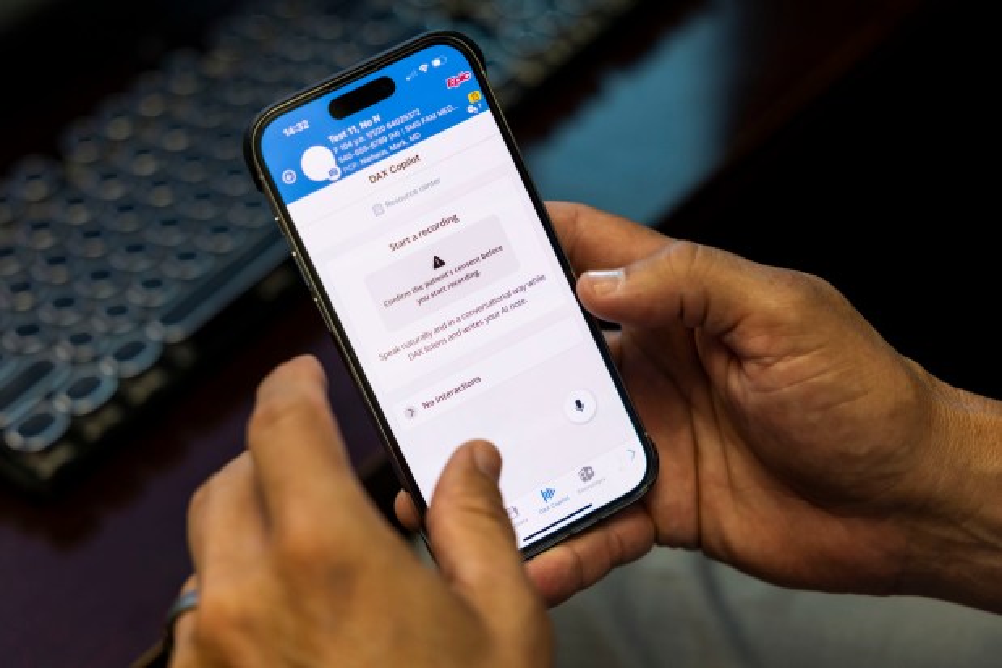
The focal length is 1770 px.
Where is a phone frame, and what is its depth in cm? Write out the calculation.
Pixel: (331, 312)
Endpoints: (326, 80), (578, 531)
Apparent span = sqrt((578 - 326)**2 + (531 - 80)**2) = 517 px
Actual span ~ 13.9 cm
Depth = focal length * actual span / apparent span = 1770 * 13.9 / 517 = 47.6 cm
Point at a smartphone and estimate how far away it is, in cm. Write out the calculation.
Pixel: (449, 283)
Endpoints: (337, 75), (585, 526)
Apparent span = sqrt((585 - 337)**2 + (526 - 75)**2) = 515 px
Actual span ~ 14.1 cm
Depth = focal length * actual span / apparent span = 1770 * 14.1 / 515 = 48.5 cm
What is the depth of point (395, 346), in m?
0.479
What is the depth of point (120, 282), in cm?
51.2
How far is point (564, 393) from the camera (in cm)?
49.2
